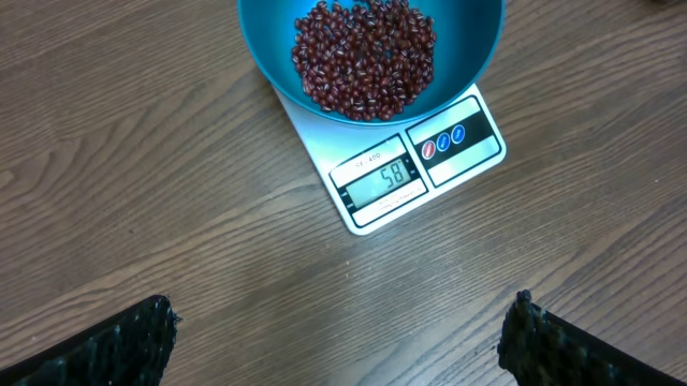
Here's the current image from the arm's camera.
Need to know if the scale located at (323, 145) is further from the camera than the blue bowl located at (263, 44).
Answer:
Yes.
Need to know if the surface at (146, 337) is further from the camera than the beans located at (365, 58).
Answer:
No.
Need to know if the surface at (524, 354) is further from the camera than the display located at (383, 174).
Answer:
No.
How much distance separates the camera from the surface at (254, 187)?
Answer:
30.7 centimeters.
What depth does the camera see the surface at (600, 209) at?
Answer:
30.8 centimeters.
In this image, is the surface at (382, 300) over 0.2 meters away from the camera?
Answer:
Yes.
